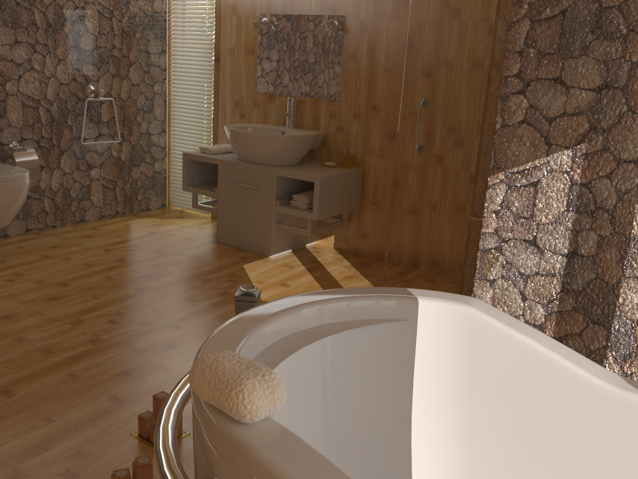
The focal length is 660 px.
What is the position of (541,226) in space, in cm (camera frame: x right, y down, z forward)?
(83, -5, 246)

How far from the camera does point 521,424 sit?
1526 millimetres

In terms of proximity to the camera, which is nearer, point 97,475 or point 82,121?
point 97,475

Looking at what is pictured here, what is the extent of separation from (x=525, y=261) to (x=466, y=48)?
4.04 feet

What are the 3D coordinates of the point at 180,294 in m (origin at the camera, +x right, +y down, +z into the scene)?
(-0.73, 0.29, 3.47)

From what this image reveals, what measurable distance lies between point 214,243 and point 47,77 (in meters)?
1.51

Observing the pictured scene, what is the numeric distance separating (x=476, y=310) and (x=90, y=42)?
3796mm

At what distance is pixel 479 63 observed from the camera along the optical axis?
3264 mm

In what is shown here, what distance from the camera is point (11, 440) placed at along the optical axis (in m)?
2.09

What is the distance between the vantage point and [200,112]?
503cm

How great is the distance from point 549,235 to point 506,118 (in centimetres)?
46

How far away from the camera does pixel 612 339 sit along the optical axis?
2.39 meters

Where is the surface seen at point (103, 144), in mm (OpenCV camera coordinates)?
(-1540, -682, 4725)

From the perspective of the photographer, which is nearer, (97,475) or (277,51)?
(97,475)

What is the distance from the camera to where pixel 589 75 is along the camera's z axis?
228cm

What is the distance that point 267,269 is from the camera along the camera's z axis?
398 centimetres

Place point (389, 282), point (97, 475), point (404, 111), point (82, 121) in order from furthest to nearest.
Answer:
point (82, 121)
point (389, 282)
point (404, 111)
point (97, 475)

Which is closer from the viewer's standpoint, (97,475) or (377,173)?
(97,475)

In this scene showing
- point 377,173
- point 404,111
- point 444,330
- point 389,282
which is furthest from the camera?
point 377,173

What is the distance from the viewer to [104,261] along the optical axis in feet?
12.8

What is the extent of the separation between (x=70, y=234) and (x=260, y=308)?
11.0 feet

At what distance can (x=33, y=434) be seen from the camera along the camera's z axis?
213cm

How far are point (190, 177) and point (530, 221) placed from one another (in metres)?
2.69
